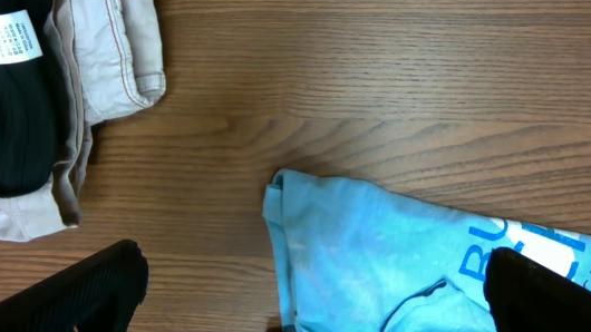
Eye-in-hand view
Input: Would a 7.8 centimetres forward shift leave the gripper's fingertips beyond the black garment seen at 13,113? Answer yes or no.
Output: No
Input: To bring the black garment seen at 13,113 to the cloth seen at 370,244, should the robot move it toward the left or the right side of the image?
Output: right
